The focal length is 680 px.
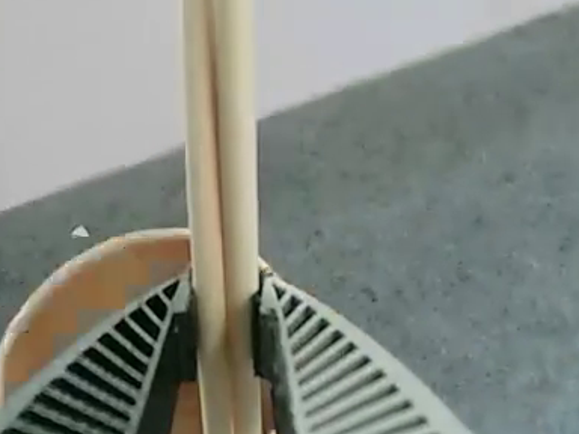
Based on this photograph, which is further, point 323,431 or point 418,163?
point 418,163

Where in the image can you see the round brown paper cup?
(73, 302)

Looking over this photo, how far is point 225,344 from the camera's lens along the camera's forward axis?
128 mm

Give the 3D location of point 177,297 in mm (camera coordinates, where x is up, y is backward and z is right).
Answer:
(-15, -123, -20)

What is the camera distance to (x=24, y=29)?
1.402 ft

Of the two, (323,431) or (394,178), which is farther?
(394,178)

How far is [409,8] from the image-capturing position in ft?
1.896

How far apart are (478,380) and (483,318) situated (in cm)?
4.0

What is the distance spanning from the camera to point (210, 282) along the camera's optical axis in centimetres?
12.3

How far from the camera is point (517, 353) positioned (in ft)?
1.283

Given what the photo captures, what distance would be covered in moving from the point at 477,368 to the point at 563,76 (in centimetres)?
29.2

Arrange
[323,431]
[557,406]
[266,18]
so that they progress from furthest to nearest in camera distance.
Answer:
[266,18], [557,406], [323,431]

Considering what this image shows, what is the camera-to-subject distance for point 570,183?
48.5 cm

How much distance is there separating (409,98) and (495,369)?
0.229m

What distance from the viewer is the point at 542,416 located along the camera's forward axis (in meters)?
0.368

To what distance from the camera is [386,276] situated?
1.362 ft

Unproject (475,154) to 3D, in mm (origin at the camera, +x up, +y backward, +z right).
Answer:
(45, -497, 131)

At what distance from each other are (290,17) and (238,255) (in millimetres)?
433
